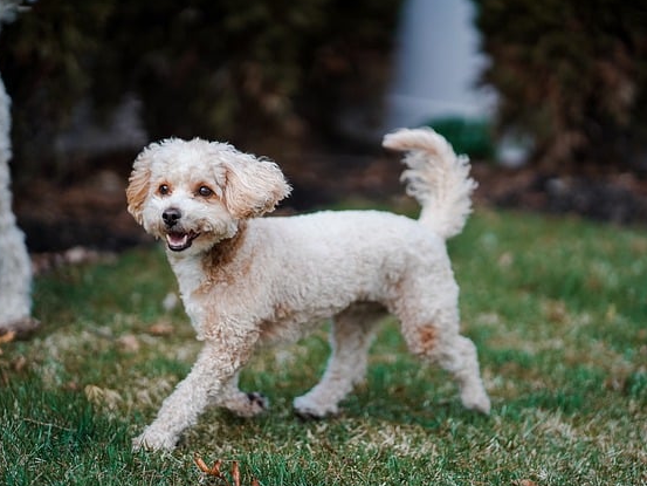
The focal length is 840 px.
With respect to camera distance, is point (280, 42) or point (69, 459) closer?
point (69, 459)

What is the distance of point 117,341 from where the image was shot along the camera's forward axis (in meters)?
4.56

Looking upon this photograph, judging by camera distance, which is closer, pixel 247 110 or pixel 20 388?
pixel 20 388

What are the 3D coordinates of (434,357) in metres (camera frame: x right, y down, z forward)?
(0.50, 0.52, 3.80)

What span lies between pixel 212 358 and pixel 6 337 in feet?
4.54

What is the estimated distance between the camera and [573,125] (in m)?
8.98

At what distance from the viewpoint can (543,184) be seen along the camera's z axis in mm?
8638

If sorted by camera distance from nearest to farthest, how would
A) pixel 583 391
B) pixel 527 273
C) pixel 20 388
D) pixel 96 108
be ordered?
pixel 20 388
pixel 583 391
pixel 527 273
pixel 96 108

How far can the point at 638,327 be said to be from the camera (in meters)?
5.37

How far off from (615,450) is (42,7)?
4562 mm

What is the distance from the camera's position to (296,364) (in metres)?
4.57

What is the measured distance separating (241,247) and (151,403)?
912 millimetres

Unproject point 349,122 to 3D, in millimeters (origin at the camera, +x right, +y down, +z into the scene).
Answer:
(365, -1710, 11995)

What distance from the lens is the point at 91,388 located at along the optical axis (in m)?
3.72

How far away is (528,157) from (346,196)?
2328 mm

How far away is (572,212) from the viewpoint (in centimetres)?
814

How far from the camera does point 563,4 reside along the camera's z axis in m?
8.32

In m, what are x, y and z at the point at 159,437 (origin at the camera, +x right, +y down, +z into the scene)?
(-0.62, 0.73, 3.18)

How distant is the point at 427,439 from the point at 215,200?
137 cm

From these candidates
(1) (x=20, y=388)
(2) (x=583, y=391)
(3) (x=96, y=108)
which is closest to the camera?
(1) (x=20, y=388)

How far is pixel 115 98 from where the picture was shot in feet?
28.0

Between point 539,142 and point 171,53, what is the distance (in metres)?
3.95
